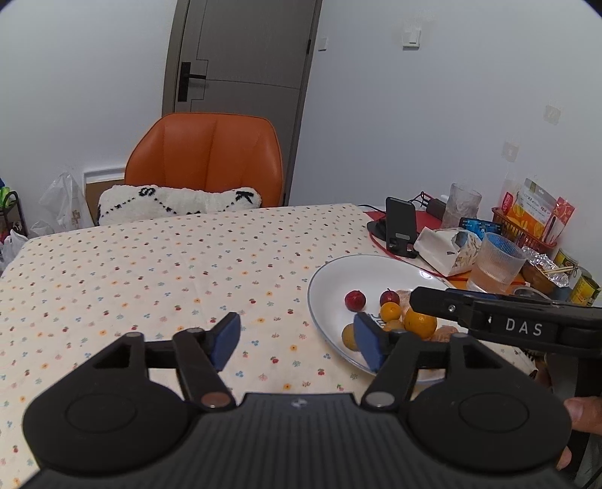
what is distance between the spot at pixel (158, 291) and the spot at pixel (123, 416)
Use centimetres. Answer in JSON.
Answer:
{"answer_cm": 28.8}
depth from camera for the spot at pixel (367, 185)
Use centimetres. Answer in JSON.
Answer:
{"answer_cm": 126.6}
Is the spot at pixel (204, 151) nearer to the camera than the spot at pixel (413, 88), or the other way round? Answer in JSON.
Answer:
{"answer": "spot at pixel (204, 151)"}
